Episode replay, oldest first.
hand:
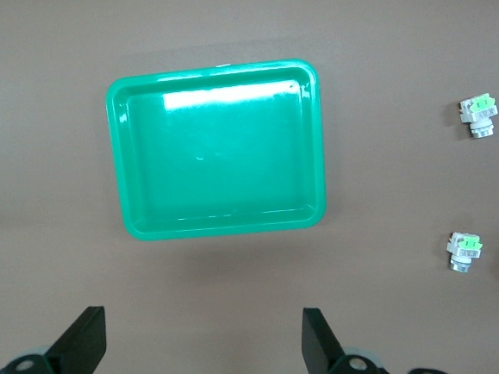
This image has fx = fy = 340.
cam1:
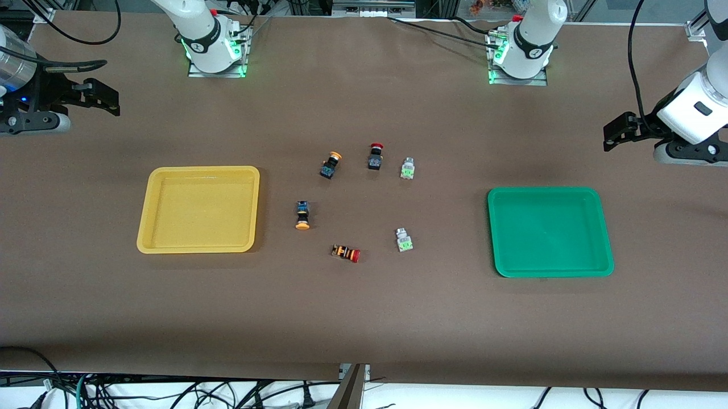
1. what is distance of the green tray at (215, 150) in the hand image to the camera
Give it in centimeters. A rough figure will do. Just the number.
56
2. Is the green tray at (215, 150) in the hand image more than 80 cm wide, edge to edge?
No.
